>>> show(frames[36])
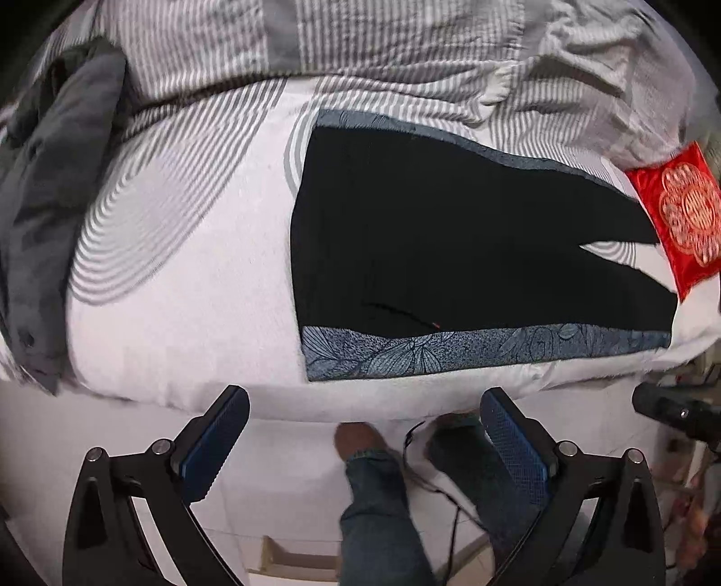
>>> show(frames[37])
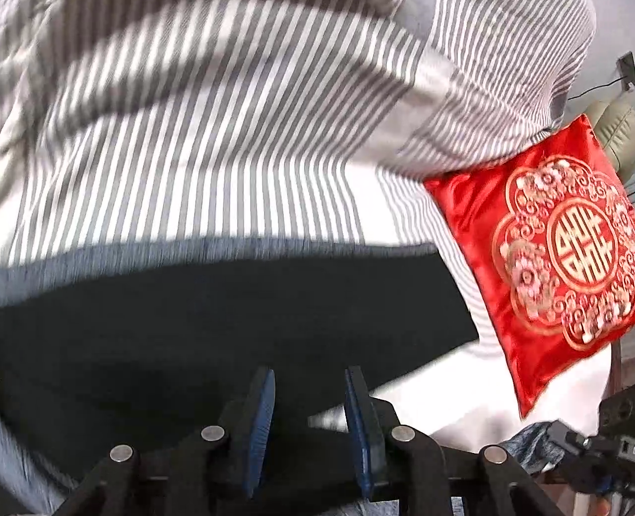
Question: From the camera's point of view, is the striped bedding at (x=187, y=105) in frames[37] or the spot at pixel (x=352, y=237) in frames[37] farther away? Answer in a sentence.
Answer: That would be the spot at pixel (x=352, y=237) in frames[37].

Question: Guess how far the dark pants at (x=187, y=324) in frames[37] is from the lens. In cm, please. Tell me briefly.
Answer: Approximately 20.7 cm.

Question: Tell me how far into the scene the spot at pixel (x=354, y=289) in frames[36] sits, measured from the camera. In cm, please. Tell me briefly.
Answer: 26.0 cm, roughly.

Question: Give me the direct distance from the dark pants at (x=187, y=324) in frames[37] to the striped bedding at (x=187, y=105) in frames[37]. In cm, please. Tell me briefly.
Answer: Looks like 19.0 cm.

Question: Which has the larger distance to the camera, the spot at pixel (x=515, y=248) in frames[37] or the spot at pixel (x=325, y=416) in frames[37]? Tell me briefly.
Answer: the spot at pixel (x=515, y=248) in frames[37]

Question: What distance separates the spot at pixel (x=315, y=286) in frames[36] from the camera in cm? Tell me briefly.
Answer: 25.5 cm, roughly.

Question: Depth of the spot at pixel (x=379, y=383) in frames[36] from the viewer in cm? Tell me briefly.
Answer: Roughly 26.5 cm.

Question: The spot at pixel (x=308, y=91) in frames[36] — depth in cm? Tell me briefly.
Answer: Depth: 34.4 cm.

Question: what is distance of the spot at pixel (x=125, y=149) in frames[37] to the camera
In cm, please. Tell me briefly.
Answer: Around 22.6 cm.

